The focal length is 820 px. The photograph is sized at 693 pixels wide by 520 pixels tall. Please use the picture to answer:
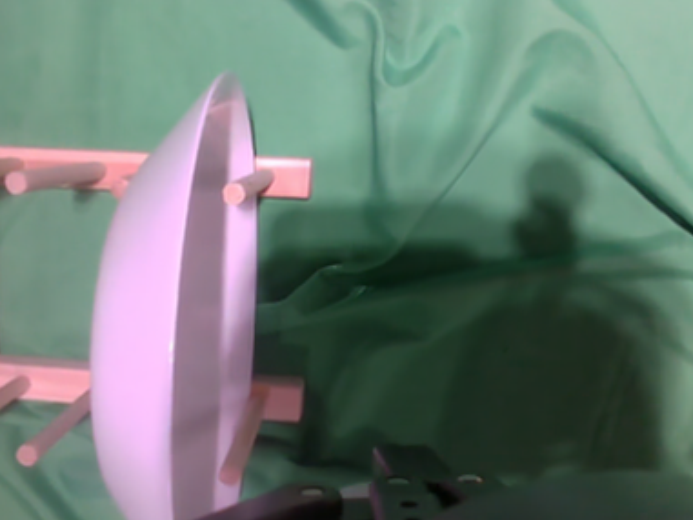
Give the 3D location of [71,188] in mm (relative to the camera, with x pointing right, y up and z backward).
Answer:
(-140, 37, -411)

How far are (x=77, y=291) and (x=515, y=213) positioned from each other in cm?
22.8

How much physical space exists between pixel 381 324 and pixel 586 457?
0.404 ft

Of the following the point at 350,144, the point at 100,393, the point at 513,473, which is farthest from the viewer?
the point at 513,473

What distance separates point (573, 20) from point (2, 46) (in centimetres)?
27.5

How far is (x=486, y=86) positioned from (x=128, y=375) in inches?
8.97

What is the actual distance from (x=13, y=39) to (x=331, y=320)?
0.704 ft

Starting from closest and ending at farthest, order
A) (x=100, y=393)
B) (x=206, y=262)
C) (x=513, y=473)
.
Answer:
(x=100, y=393) → (x=206, y=262) → (x=513, y=473)

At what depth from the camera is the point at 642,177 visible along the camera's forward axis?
40.0cm

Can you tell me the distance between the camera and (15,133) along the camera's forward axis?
0.411 meters

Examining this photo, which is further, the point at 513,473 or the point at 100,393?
the point at 513,473

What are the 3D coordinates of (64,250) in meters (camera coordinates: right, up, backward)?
(-0.148, 0.005, -0.421)

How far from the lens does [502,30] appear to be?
38.8 cm

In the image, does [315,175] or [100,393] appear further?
[315,175]

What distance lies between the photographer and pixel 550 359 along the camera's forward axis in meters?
0.420

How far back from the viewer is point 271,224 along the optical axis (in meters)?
0.413

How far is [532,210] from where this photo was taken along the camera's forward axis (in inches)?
16.01

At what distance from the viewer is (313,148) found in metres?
0.404

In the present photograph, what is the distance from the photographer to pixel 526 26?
38.6cm

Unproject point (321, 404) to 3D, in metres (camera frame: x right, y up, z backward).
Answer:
(-0.013, -0.076, -0.428)

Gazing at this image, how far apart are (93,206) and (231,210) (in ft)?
0.262

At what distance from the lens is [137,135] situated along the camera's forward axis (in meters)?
0.408

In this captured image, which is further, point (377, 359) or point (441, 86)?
point (377, 359)
